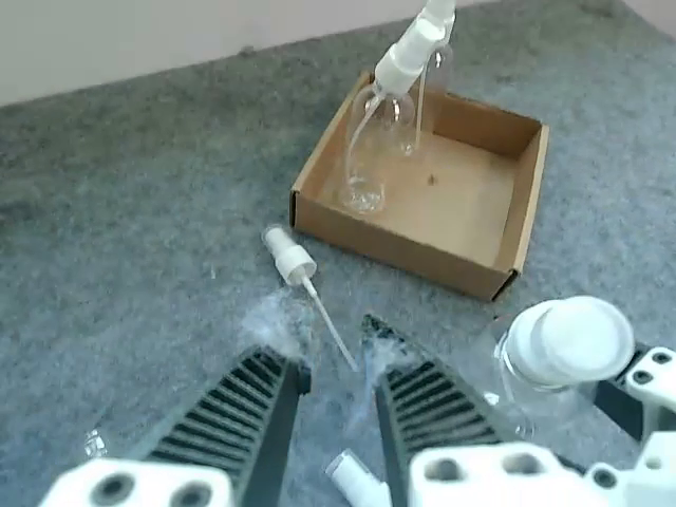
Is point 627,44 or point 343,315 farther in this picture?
point 627,44

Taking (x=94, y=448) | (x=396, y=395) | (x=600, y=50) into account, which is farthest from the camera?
(x=600, y=50)

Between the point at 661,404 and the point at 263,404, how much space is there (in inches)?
4.56

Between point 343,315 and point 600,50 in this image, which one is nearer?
point 343,315

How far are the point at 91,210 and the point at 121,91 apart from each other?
0.141m

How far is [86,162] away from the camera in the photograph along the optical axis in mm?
380

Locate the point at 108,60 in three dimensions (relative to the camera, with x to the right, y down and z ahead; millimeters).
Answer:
(-196, -164, 409)

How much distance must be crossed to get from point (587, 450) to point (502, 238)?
151mm

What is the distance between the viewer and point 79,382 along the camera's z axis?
0.278 m

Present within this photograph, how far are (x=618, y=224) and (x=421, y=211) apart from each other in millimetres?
154

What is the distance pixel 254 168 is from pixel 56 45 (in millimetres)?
183

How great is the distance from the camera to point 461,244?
352mm

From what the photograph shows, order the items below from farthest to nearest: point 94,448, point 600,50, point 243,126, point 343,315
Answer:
point 600,50 → point 243,126 → point 343,315 → point 94,448

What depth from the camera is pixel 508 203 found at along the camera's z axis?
1.243 feet

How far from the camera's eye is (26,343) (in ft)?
0.951

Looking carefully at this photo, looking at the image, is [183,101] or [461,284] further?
[183,101]

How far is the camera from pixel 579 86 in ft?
1.559

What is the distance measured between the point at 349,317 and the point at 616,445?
0.563 ft

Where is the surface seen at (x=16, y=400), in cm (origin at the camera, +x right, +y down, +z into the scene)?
(-18.2, 8.4, 27.0)

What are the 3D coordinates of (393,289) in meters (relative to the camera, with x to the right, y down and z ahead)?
(0.038, 0.026, 0.327)

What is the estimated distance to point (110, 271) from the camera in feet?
1.058

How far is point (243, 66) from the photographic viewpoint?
0.466 m

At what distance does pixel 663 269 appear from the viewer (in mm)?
349
